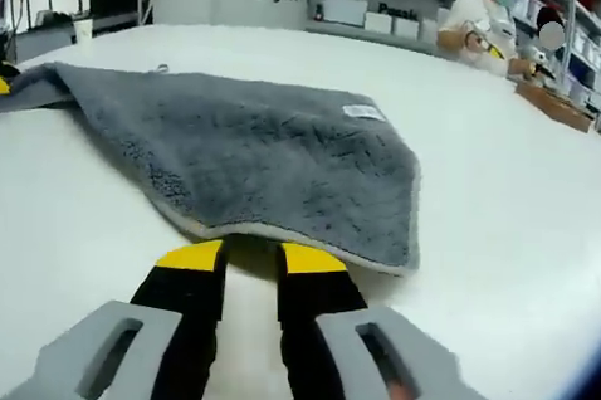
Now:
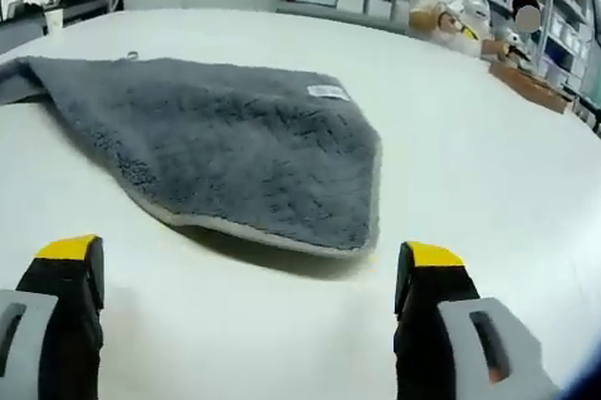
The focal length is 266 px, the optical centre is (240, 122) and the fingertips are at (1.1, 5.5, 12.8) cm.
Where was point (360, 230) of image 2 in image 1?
[399, 256]
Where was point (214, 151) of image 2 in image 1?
[250, 170]
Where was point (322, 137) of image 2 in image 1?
[360, 159]
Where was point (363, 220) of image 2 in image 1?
[403, 246]
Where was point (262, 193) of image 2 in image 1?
[300, 214]
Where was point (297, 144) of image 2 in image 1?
[335, 165]
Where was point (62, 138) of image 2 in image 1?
[89, 146]
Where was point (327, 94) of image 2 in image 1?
[363, 115]
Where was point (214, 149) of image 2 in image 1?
[250, 168]
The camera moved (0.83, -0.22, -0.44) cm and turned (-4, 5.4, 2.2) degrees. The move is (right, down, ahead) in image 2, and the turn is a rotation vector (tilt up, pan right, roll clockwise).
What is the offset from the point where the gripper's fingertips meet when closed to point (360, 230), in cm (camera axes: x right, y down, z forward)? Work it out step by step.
Match in image 1: (399, 256)
Lens distortion: too large to triangulate
Depth by eye ≈ 14.2 cm
Right of the camera ≈ 7.3 cm
Down from the camera ≈ 6.7 cm
Offset = (right, down, depth) - fingertips = (7.3, 6.7, 14.2) - (1.1, 5.5, 12.8) = (6.2, 1.2, 1.4) cm
Between the fingers? no
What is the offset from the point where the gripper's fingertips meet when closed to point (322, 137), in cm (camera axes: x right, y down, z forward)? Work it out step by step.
Match in image 1: (360, 159)
Lens distortion: small
With the camera's turn undone = (360, 159) rotated by (4, -5.4, -2.2) degrees = (331, 135)
Disparity in x = 331 - 322 = 9 px, too small to triangulate
Depth by eye ≈ 22.6 cm
Right of the camera ≈ 7.2 cm
Down from the camera ≈ 1.3 cm
Offset = (right, down, depth) - fingertips = (7.2, 1.3, 22.6) - (1.1, 5.5, 12.8) = (6.1, -4.2, 9.8) cm
Between the fingers? no
